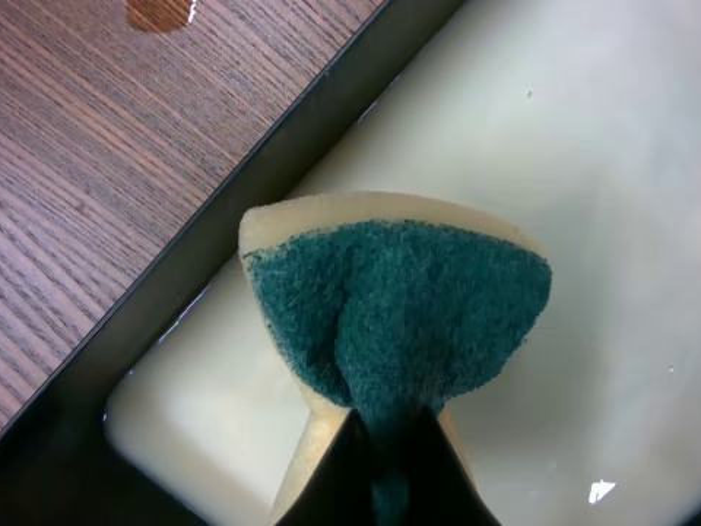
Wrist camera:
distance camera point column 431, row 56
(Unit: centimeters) Its depth is about 13.5 cm.
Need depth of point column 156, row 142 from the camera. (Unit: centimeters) 14.9 cm.
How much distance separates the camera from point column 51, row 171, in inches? Point column 51, row 171 sits about 6.0 in away.
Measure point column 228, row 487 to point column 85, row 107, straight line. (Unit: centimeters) That's roughly 12.8 cm.
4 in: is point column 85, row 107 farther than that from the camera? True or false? True.
